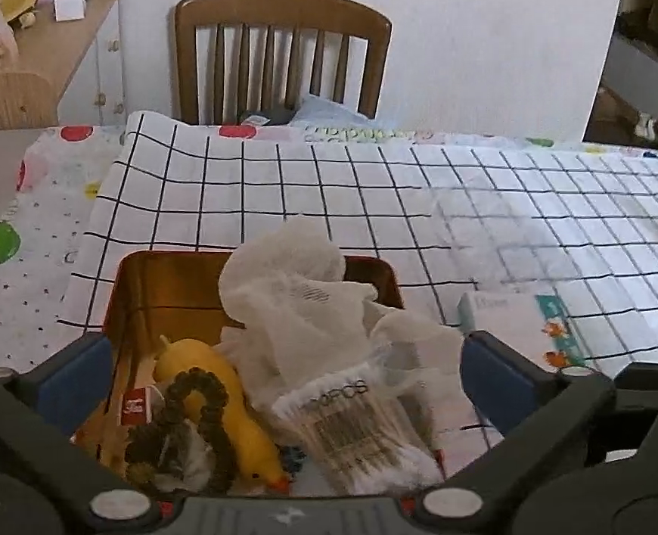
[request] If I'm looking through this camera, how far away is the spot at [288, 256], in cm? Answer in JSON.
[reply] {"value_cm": 34}
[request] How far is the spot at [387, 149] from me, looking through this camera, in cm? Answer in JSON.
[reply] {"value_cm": 62}
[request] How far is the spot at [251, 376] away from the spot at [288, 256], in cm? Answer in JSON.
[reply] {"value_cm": 8}
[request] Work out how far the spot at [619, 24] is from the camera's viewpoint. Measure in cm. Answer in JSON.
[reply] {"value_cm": 271}
